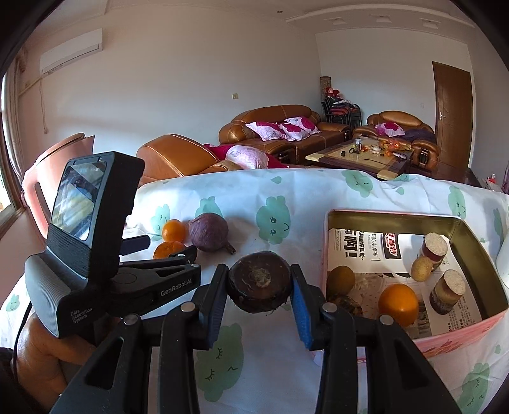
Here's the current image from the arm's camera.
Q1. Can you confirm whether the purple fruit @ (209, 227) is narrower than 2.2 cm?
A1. no

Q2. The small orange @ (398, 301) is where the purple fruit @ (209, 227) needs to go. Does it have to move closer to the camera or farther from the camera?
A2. closer

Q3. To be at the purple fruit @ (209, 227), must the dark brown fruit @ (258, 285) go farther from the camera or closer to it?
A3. farther

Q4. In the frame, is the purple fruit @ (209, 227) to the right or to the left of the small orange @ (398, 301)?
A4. left

